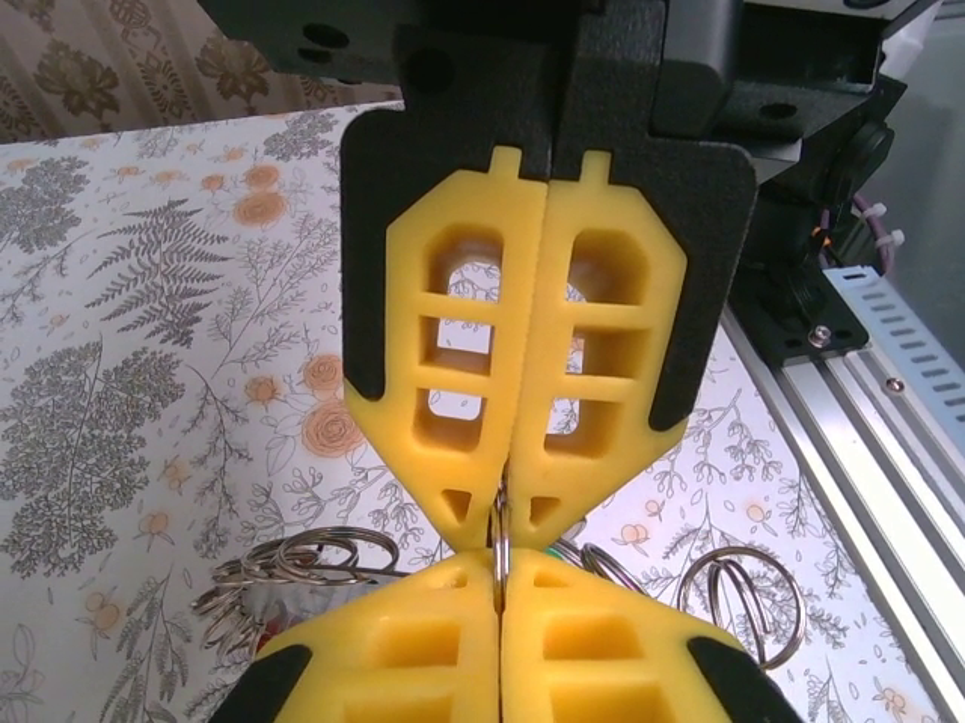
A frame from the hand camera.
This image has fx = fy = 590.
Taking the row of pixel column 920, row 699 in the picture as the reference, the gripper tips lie above it.
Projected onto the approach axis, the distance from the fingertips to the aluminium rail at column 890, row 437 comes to 216 millimetres.
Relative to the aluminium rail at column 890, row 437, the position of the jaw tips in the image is lower.
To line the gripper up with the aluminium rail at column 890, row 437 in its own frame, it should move 231 millimetres to the right and 115 millimetres down.
